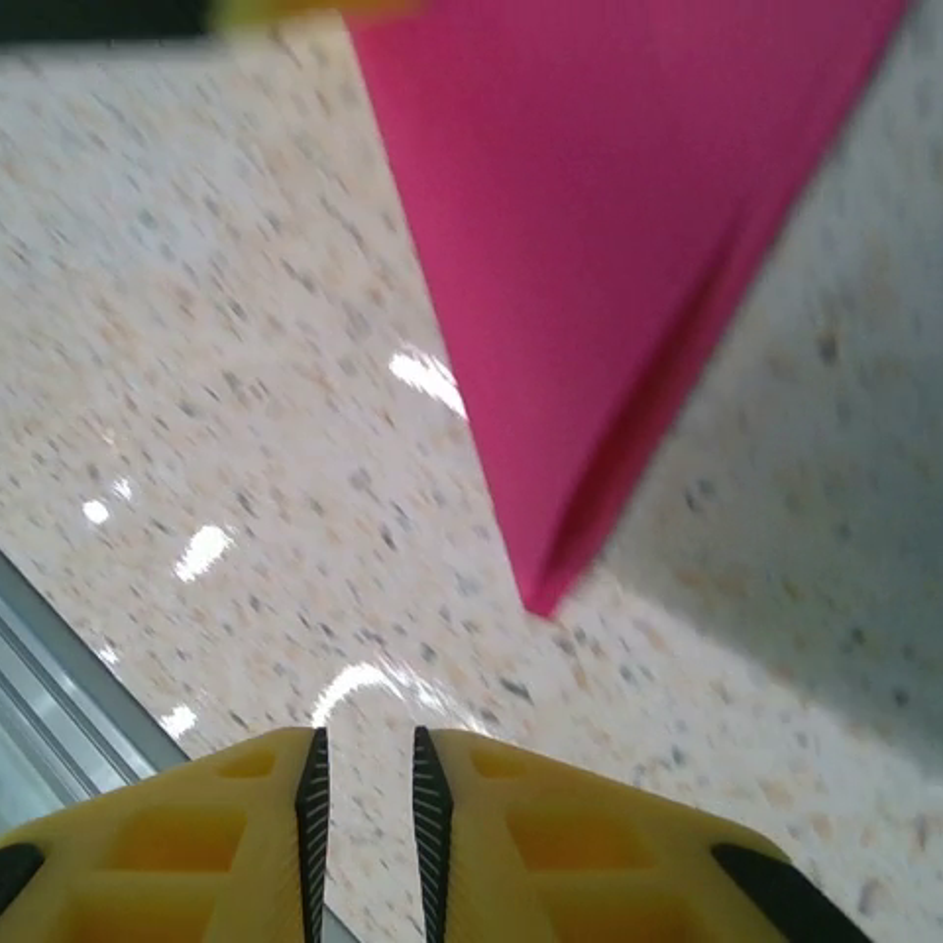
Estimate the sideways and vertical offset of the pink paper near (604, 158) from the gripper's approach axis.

The in-plane displacement from the gripper axis to the pink paper near (604, 158) amounts to 0.029 m to the right and 0.066 m up.

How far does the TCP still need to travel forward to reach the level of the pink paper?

For the fingertips to be even with the pink paper, the arm must advance 0.035 m.

